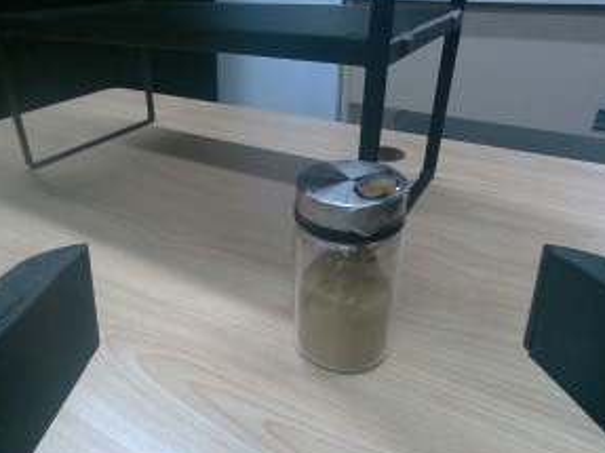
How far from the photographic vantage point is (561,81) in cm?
152.7

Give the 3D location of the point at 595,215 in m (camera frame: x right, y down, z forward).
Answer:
(0.313, -0.011, 0.513)

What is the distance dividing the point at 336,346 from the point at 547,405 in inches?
5.37

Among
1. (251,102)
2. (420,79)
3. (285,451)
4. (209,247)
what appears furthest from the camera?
(251,102)

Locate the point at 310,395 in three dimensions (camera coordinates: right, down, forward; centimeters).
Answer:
(0.5, 11.0, 29.9)

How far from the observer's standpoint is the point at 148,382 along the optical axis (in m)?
0.302

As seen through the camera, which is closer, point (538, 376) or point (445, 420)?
point (445, 420)

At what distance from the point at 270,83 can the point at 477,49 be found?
0.824 metres

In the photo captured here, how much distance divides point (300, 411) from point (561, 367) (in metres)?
0.224

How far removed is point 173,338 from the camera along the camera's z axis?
0.339m

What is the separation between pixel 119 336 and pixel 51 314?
0.290 metres

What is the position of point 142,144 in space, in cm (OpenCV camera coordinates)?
(-24.6, -12.6, 68.6)

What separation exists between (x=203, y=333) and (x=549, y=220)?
0.382 m

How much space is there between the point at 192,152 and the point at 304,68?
4.389 feet

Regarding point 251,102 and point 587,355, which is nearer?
point 587,355

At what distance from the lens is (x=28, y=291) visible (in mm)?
70

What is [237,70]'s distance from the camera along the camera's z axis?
2024 millimetres

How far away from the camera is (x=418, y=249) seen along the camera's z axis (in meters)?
0.451

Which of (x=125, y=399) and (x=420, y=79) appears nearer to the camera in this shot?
(x=125, y=399)

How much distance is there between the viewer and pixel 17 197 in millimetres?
533

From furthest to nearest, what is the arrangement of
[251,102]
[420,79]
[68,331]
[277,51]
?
[251,102] > [420,79] > [277,51] > [68,331]

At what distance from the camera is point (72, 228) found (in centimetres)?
47.2

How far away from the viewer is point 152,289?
388 mm
